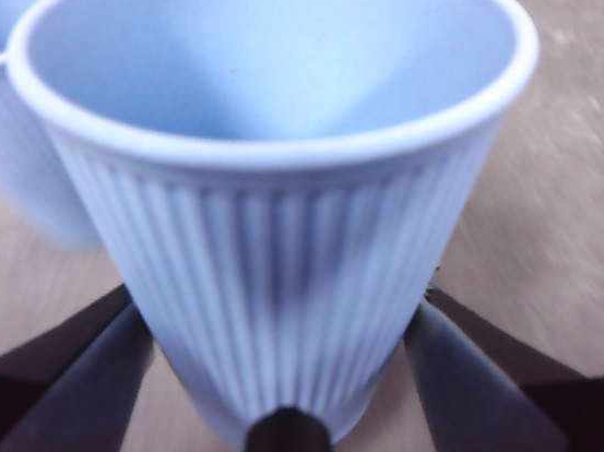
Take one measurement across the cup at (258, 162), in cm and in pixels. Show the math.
True span ≈ 7.1 cm
Endpoints: (11, 41), (440, 252)
Span in pixels = √((440 − 11)² + (252 − 41)²) = 478 px
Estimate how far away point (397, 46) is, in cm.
10.0
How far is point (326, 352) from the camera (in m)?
0.08
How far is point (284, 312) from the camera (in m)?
0.07
